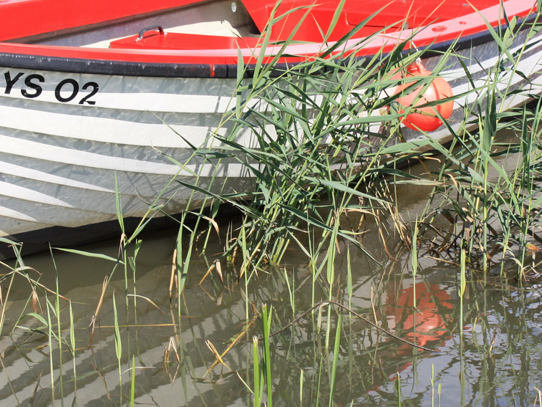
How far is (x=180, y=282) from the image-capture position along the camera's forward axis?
363 centimetres

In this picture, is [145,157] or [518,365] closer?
[518,365]

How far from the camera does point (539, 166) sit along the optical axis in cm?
404

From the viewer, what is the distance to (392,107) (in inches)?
159

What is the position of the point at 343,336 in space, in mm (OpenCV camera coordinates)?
(252, 463, 3555)

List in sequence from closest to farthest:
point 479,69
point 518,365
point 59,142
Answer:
point 518,365
point 59,142
point 479,69

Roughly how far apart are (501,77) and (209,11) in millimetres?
1776

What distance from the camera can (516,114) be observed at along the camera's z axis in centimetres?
395

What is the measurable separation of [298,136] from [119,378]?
4.20 feet

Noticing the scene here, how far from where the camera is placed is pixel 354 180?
4.12 meters

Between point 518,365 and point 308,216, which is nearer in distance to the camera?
point 518,365

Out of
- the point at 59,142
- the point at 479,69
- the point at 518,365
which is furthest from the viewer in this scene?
the point at 479,69

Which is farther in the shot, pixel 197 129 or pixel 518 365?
pixel 197 129

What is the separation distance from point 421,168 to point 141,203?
67.2 inches

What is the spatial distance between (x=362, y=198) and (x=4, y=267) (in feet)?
5.11

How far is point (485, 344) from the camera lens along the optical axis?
11.2 ft

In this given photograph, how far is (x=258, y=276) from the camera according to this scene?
13.1 ft

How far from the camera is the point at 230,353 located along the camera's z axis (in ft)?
11.4

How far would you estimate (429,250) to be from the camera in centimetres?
421

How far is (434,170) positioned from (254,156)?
1.79m

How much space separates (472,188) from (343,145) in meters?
0.52

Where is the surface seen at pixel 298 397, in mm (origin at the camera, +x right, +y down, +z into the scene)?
(84, 597, 3136)

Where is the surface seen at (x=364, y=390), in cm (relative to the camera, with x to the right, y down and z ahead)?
(29, 59, 318)
